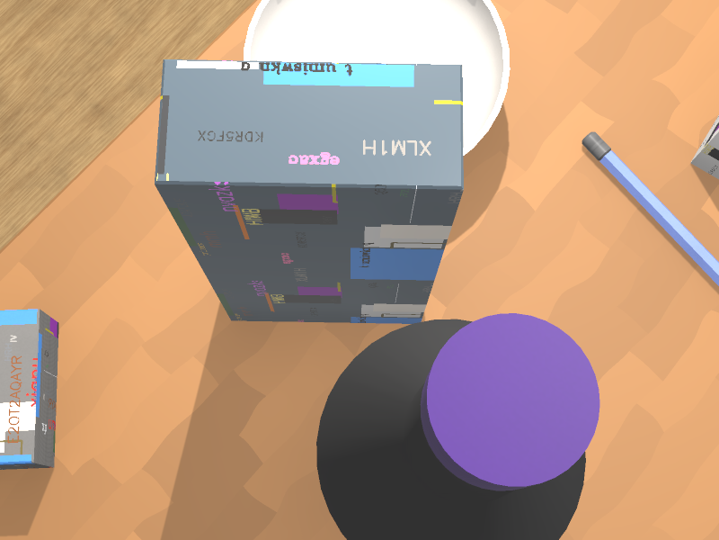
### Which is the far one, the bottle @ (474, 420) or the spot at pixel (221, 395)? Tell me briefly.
The spot at pixel (221, 395), I'd say.

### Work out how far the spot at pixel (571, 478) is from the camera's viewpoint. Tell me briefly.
Maybe 0.272m.

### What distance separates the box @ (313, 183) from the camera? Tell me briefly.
About 0.297m from the camera.

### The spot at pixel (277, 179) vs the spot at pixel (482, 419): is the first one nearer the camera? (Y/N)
N

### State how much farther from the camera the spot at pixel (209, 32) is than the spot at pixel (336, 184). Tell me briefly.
By about 1.230m.

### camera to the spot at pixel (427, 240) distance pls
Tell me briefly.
Estimated at 0.349m.

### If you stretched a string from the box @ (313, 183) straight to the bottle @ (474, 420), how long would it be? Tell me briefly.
Close to 0.135m.

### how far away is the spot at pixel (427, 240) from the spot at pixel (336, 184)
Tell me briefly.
About 0.062m, straight-line.

